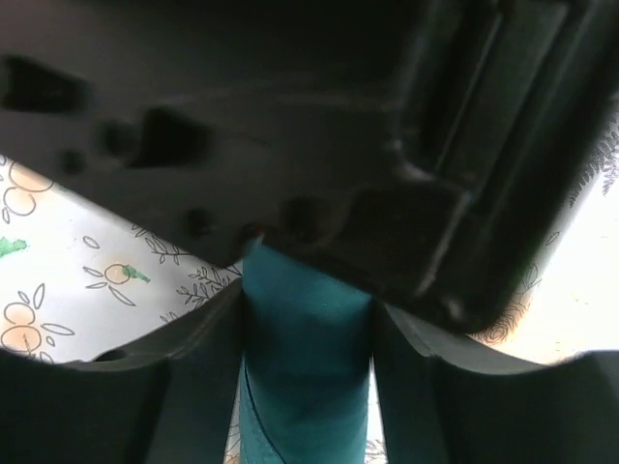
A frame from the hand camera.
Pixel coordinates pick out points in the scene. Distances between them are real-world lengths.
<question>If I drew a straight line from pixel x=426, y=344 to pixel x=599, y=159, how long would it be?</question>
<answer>I'd say 16.0 cm.</answer>
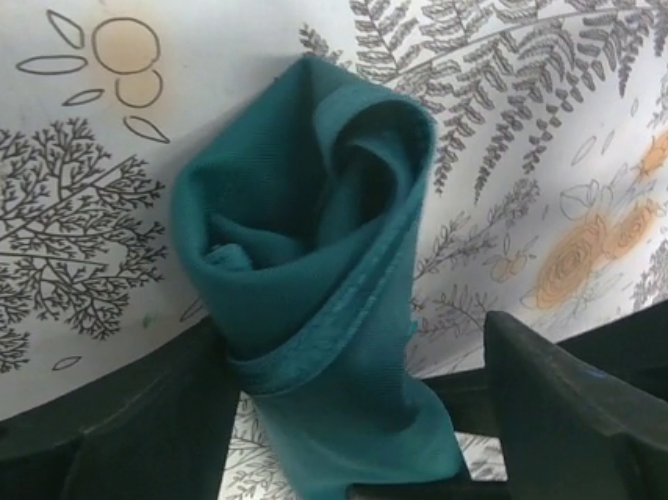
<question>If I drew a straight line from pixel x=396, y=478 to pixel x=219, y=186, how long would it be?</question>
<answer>I'd say 9.0 cm.</answer>
